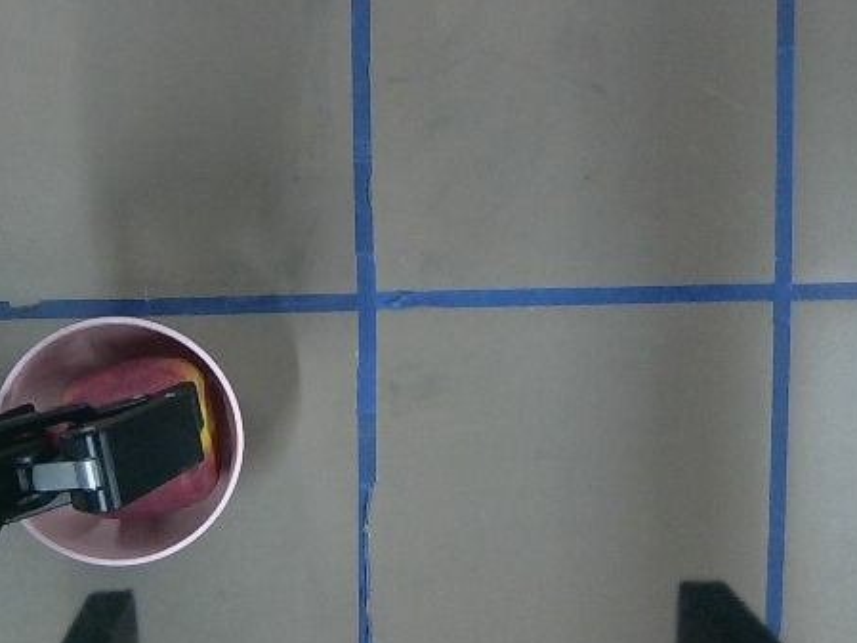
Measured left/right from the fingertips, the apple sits 11 cm left.
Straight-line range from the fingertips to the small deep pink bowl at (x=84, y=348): 30 cm.
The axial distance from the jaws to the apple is 26 cm.
